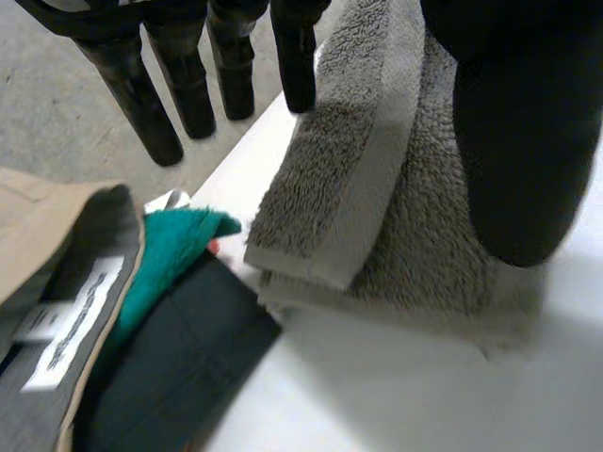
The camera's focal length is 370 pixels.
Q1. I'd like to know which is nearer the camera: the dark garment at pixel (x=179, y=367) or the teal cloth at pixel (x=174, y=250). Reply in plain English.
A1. It's the dark garment.

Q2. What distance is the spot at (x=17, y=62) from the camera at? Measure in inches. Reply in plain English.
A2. 17.8 inches, roughly.

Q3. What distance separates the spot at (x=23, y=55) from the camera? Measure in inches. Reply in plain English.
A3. Approximately 17.9 inches.

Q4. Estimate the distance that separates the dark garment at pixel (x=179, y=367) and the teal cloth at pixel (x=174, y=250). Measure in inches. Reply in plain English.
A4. Around 2.3 inches.

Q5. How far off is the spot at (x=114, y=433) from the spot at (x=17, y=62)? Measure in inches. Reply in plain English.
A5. It comes to 19.9 inches.

